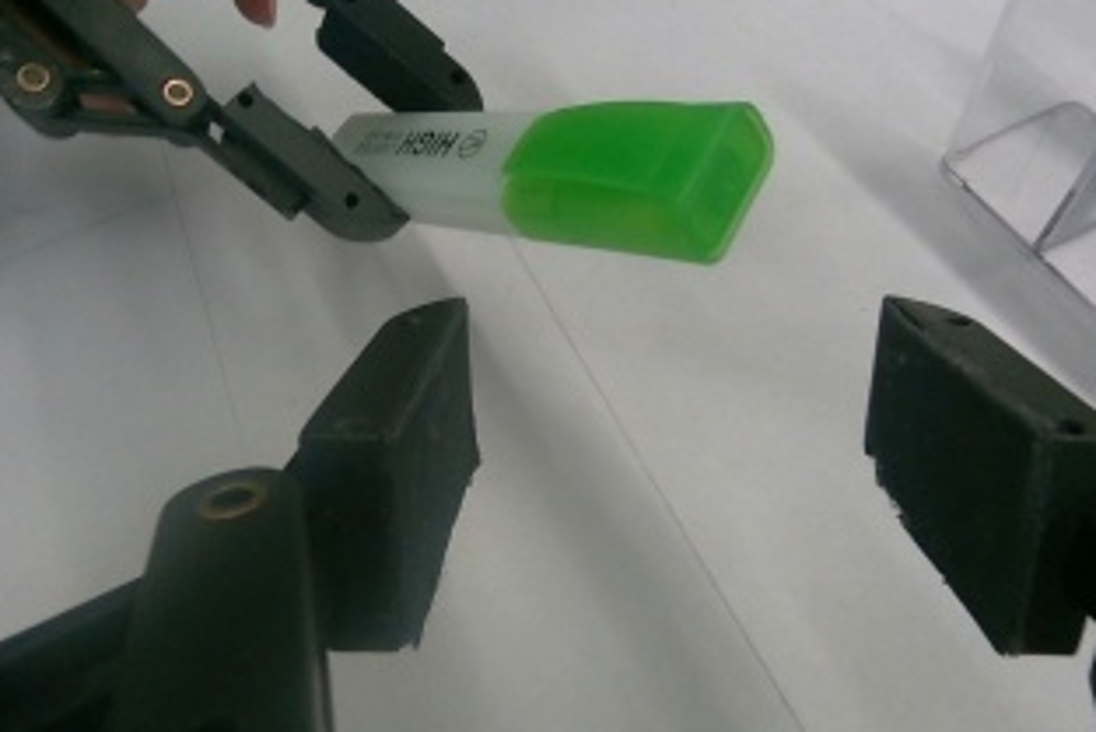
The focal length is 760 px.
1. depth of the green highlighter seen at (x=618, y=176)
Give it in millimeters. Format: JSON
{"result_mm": 113}
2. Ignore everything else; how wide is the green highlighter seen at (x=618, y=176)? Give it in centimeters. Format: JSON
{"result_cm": 2.1}
